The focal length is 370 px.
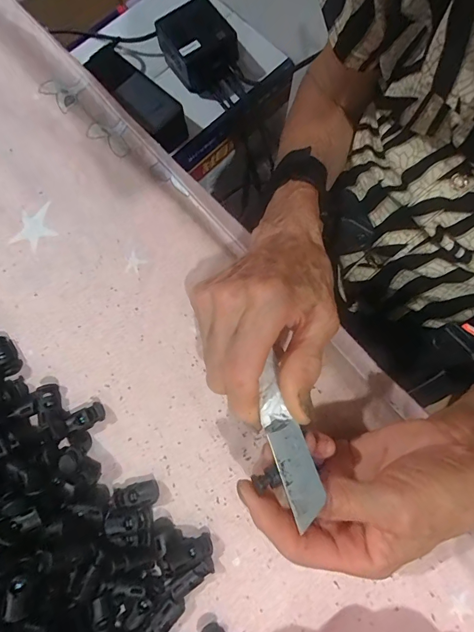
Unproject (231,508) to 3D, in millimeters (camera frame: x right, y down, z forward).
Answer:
(-4, 123, 240)

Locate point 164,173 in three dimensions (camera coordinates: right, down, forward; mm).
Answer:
(-59, -116, 301)

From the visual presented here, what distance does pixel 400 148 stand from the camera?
0.31 m

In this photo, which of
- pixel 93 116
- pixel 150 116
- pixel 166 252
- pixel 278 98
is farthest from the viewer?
pixel 278 98

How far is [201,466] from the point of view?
0.804ft

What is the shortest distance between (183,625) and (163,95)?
0.48m

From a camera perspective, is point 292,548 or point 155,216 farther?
point 155,216

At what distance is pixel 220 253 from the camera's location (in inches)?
10.79

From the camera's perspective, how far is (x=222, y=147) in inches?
20.10

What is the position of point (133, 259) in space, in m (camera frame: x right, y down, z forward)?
(-0.076, -0.042, 0.271)

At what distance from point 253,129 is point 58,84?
0.30 m

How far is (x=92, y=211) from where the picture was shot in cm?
27.8

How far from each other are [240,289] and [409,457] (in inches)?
4.93

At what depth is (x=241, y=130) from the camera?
1.680 feet

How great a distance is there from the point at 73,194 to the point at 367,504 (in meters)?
0.28

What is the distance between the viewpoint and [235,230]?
0.30 m

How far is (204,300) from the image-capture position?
217 mm

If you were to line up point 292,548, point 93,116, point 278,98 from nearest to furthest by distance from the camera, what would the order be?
point 292,548, point 93,116, point 278,98

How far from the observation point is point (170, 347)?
260mm

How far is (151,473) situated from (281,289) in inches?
5.93

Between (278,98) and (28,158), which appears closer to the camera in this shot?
(28,158)

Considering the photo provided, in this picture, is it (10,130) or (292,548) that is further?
(10,130)

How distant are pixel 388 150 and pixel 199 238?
0.611 ft
